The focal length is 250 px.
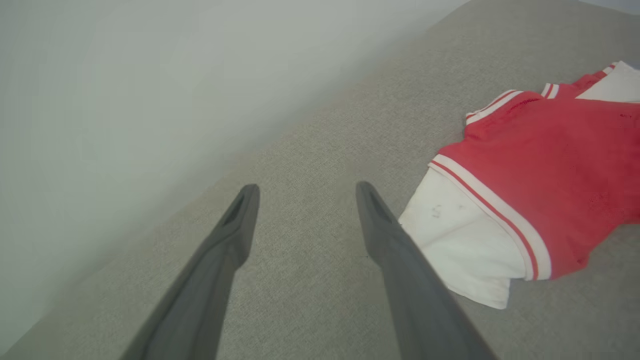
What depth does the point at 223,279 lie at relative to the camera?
71mm

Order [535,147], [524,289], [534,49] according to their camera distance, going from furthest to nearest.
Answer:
[534,49] → [535,147] → [524,289]

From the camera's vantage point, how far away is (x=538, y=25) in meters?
0.376

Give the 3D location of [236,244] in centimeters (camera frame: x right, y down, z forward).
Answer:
(-2.6, 2.4, 7.9)

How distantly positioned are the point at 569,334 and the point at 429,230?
5.05 inches

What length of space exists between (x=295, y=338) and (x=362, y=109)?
0.286 meters

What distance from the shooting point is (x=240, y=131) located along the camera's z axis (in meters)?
0.491

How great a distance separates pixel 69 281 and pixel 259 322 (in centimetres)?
50.8

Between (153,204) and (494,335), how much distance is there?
54.8 centimetres

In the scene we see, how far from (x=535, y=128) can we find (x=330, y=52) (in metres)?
0.391

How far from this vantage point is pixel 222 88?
0.417 metres

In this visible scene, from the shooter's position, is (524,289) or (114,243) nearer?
(524,289)

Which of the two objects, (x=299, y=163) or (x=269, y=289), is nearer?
(x=269, y=289)

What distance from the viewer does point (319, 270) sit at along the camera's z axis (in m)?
0.236

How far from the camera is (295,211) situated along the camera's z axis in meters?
0.279

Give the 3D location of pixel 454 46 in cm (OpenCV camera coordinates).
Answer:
(22.0, -20.2, 38.4)

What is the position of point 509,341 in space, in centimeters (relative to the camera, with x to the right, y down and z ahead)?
(14.9, 13.1, 17.9)

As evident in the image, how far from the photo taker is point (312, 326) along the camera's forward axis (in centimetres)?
21.1

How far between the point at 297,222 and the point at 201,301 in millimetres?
211

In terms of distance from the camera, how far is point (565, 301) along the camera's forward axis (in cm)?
18.4

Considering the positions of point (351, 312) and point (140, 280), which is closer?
point (351, 312)

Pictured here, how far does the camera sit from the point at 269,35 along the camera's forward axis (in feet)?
1.339

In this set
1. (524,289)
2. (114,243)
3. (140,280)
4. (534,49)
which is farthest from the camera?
(114,243)
